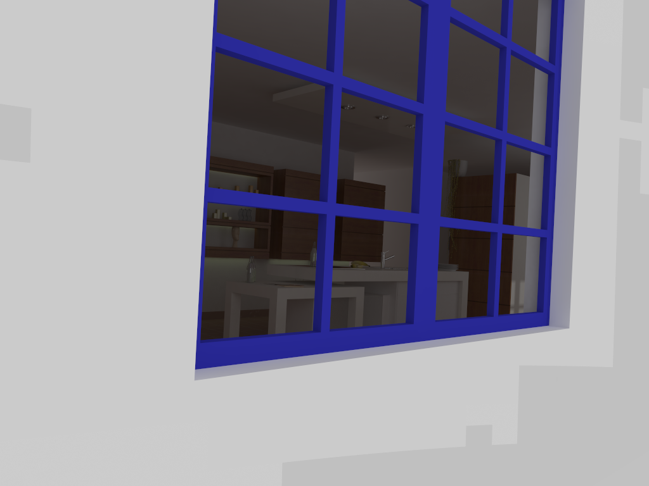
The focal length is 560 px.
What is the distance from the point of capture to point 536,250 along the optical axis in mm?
2383

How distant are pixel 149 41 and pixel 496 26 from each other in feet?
10.6

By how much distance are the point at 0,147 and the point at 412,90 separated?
15.7ft

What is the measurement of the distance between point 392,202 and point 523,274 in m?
3.83

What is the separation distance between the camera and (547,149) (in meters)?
2.28

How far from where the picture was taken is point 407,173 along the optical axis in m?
10.2

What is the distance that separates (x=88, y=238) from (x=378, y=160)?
28.6 ft

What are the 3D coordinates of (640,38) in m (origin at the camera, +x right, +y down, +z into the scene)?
(1.52, -0.99, 2.71)

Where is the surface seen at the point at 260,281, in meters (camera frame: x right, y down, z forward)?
(-0.58, 0.35, 5.08)

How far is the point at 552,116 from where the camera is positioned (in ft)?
7.54

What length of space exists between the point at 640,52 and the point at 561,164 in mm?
904

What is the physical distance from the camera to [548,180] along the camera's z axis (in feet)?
7.54

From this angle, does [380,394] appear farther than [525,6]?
No

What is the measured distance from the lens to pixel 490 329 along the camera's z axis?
2.02 meters

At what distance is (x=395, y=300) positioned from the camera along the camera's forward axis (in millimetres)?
5460

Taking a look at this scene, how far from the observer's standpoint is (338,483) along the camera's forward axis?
4.57 ft

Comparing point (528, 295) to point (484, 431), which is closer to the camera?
point (484, 431)

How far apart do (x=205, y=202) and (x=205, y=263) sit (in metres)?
5.99

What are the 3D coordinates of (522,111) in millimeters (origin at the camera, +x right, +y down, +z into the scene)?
(2052, -1363, 5824)

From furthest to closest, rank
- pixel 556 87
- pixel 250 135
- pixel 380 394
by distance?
pixel 250 135 → pixel 556 87 → pixel 380 394

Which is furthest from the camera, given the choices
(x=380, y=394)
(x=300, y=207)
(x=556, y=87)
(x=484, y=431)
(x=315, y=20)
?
(x=315, y=20)

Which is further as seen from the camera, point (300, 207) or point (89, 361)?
point (300, 207)

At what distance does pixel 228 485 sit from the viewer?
46.2 inches
